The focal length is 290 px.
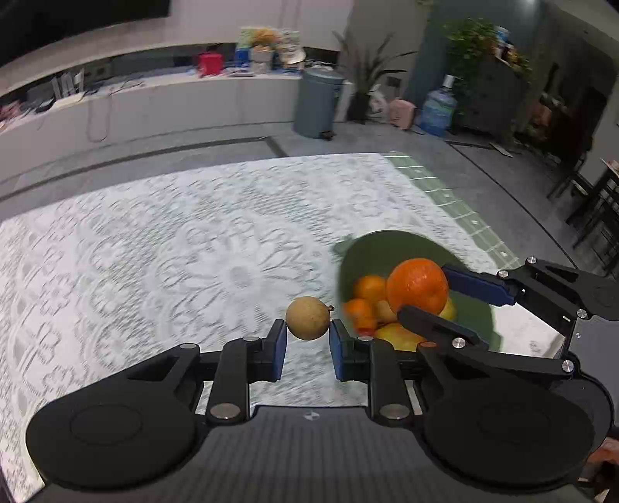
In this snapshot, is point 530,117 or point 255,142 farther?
point 530,117

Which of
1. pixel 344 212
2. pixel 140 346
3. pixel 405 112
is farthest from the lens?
pixel 405 112

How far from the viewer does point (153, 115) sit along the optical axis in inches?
49.78

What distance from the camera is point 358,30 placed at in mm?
1574

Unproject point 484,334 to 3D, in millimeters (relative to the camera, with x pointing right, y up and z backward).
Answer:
(198, -87, -278)

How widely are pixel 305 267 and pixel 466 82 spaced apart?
8.819ft

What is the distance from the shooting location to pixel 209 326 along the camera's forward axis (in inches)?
11.99

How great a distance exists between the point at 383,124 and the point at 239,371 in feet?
7.749

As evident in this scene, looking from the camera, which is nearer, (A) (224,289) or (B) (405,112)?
(A) (224,289)

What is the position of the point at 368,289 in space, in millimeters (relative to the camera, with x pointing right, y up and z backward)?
(67, -37, -334)

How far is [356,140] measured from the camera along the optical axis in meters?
1.729

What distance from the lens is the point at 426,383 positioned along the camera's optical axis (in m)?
0.083

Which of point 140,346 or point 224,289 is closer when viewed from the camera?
point 140,346

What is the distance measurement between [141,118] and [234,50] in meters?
0.737

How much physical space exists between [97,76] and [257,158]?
1.155 meters

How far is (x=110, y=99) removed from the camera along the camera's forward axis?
3.472ft

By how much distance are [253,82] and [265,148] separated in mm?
438

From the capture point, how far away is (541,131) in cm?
328.9

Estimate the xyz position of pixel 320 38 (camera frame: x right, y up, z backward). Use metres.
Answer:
(0.064, 1.512, -1.561)

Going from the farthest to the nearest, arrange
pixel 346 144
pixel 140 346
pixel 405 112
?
pixel 405 112 → pixel 346 144 → pixel 140 346

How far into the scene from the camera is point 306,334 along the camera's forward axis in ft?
0.486

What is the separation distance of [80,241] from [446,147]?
2450 millimetres

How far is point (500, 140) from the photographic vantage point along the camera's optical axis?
2.793 m
